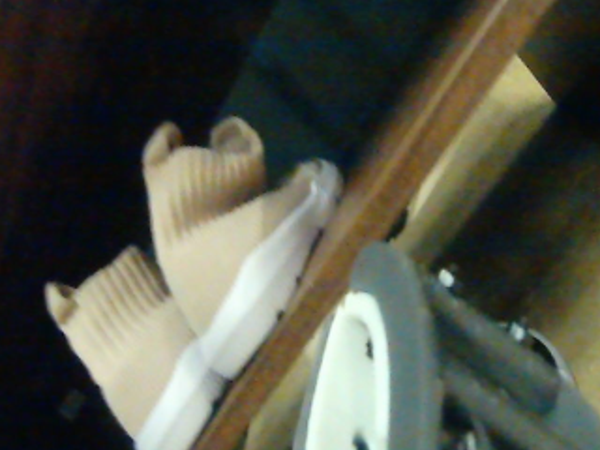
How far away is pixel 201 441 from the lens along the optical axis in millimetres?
204

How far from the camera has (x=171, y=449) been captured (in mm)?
206

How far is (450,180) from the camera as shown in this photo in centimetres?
47.0

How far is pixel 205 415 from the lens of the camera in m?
0.203
